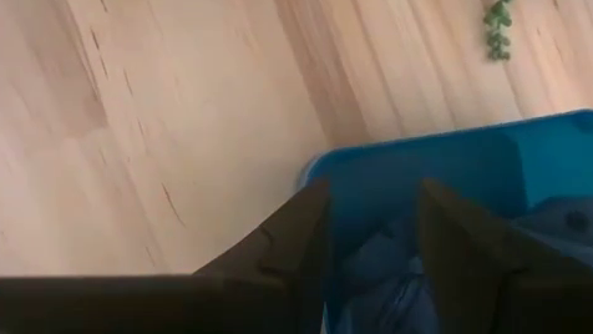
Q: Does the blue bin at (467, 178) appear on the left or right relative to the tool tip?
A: Right
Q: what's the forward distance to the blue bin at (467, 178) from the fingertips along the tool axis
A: 15.3 cm
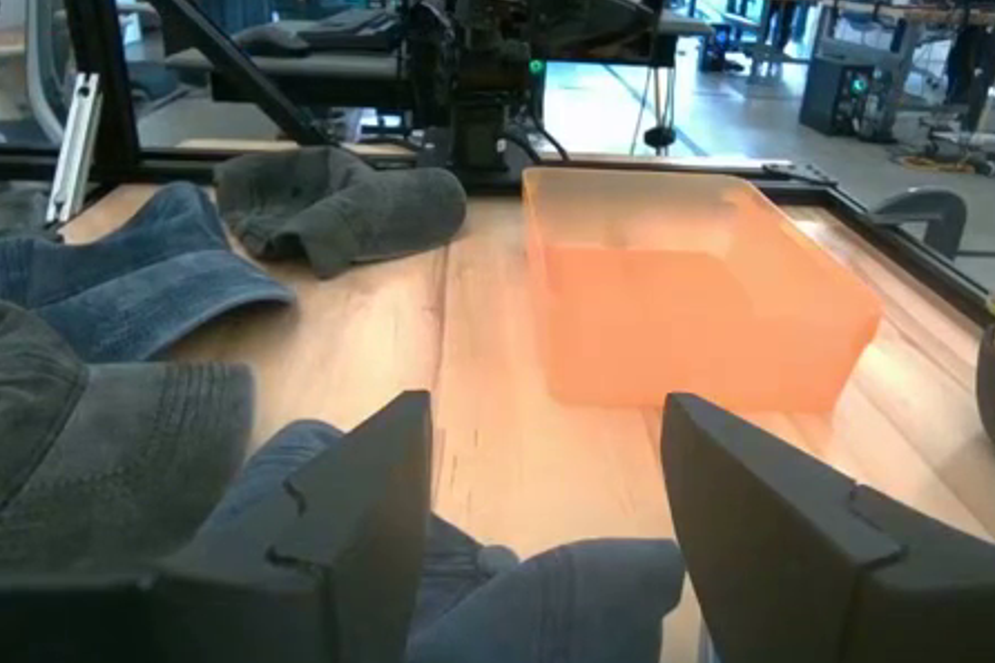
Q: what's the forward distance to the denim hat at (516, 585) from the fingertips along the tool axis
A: 7.7 cm
